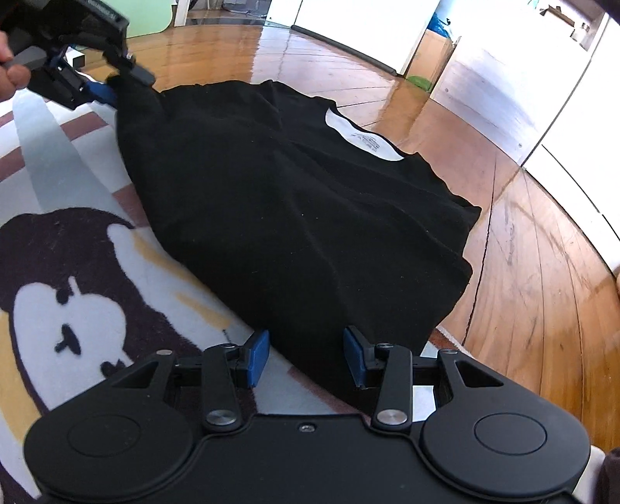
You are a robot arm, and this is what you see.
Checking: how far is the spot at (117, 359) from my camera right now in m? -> 0.138
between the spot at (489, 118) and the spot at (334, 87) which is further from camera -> spot at (489, 118)
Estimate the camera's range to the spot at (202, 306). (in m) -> 0.174
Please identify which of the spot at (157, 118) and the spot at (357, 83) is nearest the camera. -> spot at (157, 118)
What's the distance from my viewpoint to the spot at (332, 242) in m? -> 0.216
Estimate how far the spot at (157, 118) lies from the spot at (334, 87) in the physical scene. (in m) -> 0.432
